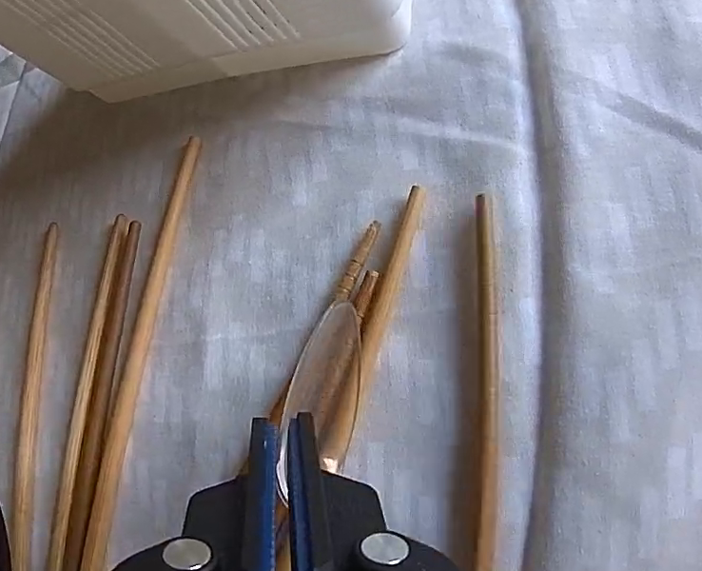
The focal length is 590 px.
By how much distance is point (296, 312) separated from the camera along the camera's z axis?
0.165m

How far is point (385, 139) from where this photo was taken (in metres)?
0.168

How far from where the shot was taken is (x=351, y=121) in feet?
0.569

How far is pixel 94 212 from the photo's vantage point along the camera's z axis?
20.8 cm

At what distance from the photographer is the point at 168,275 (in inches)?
7.35

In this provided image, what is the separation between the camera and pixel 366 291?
6.14 inches

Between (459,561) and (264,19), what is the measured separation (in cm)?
15.6

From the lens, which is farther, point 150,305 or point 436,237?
point 150,305

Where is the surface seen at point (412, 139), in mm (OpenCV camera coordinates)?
(18, -42, 165)

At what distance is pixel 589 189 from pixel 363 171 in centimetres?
6.4

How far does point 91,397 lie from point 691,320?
0.183m

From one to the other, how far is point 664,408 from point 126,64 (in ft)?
0.641

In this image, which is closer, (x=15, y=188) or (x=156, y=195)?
(x=156, y=195)

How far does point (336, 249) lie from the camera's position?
16.5 centimetres

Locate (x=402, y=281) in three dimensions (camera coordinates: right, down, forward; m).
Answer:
(0.014, -0.001, 0.156)

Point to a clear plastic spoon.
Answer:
(332, 355)

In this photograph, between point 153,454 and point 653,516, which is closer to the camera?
point 653,516

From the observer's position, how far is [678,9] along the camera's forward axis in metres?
0.142
